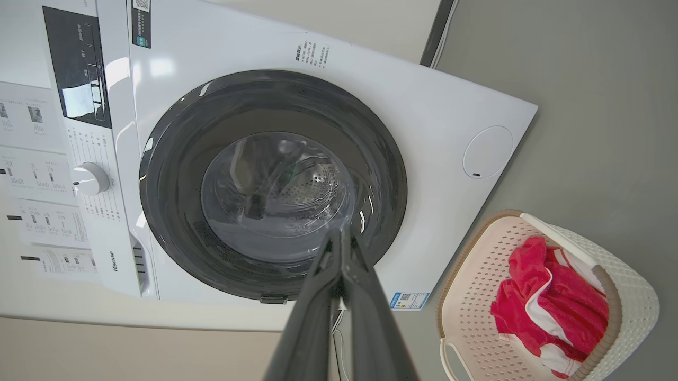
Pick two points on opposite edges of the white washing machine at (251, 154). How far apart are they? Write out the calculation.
Actual size ≈ 79.2 cm
Endpoints: (67, 144), (503, 168)
Size in pixels = √((503 - 67)² + (168 - 144)²) = 437 px
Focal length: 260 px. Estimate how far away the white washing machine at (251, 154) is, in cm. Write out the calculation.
Depth = focal length × actual size / size in pixels = 260 × 79.2 / 437 = 47.1 cm
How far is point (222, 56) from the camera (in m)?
0.368
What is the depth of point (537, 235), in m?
0.422
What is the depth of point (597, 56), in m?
0.425
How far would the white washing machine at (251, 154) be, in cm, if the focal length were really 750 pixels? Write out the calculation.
Depth = focal length × actual size / size in pixels = 750 × 79.2 / 437 = 135.9 cm
